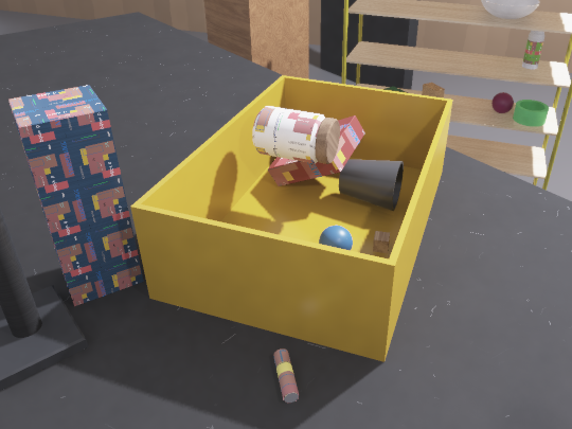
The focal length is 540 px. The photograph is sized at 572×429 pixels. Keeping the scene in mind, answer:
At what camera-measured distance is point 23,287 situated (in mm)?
522

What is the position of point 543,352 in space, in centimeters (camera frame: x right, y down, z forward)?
(25.4, 13.6, 52.2)

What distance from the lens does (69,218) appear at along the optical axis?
544mm

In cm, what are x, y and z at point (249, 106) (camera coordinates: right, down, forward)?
(-4.9, -14.6, 72.8)

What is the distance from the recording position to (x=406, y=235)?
0.49 m

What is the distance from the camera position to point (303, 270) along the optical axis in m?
0.50

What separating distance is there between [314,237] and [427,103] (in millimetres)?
260

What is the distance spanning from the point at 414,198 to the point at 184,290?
25.5cm

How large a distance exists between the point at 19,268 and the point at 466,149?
1.55 metres

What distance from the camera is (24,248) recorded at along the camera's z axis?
684 millimetres

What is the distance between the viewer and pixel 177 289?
579 mm

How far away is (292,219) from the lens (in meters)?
0.71

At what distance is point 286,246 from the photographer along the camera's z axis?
48.7 cm

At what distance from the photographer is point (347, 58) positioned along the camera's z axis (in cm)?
165.7

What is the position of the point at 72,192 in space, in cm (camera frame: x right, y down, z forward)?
(-20.1, -2.2, 53.2)

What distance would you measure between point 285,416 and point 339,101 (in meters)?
0.48

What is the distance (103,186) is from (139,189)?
24.7 cm

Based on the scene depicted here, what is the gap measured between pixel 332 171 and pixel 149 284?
0.873 ft
